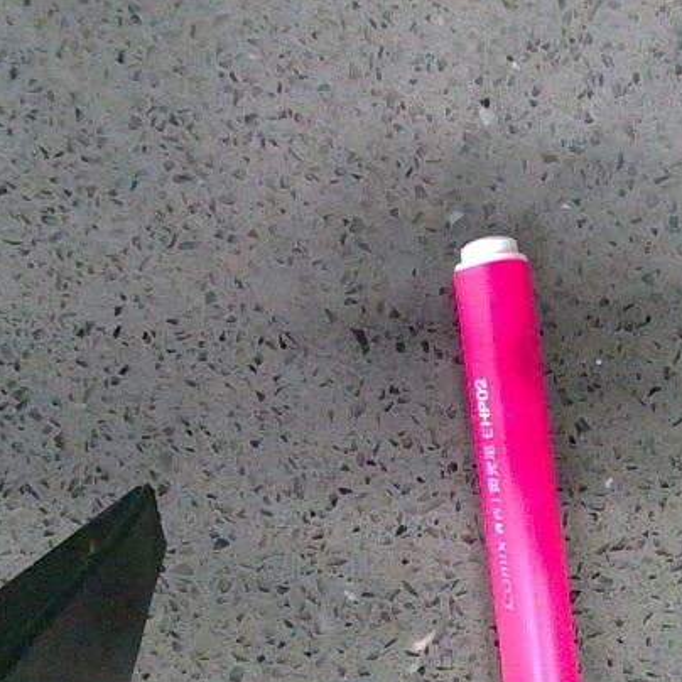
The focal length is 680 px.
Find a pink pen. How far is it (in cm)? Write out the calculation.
Pixel: (517, 502)
Endpoints: (481, 502), (556, 493)
Size in the image = sqrt((556 - 481)^2 + (502 - 493)^2) = 76 px
Actual size: about 1.5 cm
Distance from the camera = focal length * actual size / size in the image = 680 * 1.5 / 76 = 13.4 cm
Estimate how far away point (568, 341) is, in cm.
14.2
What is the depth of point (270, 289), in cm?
14.2
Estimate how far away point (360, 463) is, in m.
0.140
